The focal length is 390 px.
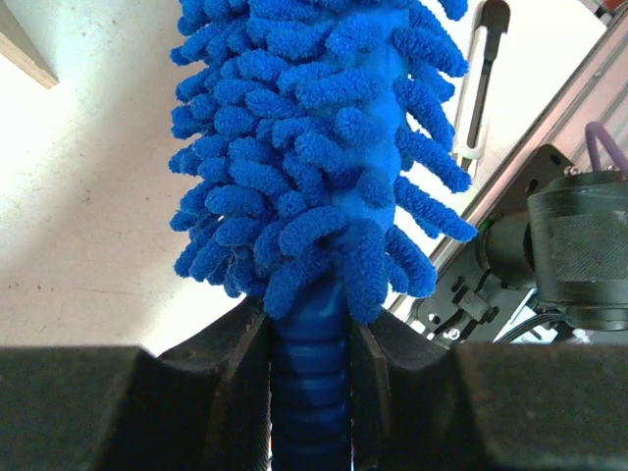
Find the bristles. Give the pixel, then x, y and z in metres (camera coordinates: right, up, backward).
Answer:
(323, 147), at (0.002, 0.022, -0.098)

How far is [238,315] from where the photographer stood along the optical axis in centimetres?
10.2

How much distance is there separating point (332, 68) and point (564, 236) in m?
0.180

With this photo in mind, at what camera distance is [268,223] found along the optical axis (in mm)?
111

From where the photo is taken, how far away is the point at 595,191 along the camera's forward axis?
0.202 m

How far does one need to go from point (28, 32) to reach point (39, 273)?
0.621ft

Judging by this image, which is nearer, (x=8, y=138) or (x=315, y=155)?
(x=315, y=155)

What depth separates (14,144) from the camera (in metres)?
0.295

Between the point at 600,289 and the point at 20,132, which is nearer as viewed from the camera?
the point at 600,289

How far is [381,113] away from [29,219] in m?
0.302

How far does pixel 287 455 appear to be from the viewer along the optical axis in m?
0.105

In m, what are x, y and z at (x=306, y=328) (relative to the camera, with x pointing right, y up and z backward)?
(-0.002, -0.025, -0.105)

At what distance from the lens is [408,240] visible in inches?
4.50

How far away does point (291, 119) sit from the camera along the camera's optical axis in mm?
103

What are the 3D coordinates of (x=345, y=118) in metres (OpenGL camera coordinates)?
(0.008, 0.030, -0.098)

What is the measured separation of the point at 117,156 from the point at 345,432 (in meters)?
0.282

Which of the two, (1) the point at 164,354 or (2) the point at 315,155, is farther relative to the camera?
(2) the point at 315,155

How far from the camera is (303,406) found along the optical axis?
105mm
